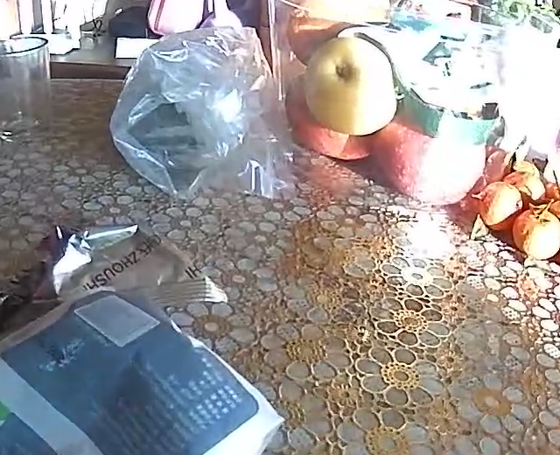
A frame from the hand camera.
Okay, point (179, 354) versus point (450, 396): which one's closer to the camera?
Point (179, 354).
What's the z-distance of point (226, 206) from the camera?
0.440 metres.
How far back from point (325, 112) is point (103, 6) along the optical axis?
1.517 metres.
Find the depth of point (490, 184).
0.460 metres.
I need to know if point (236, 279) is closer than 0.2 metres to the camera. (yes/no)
No.
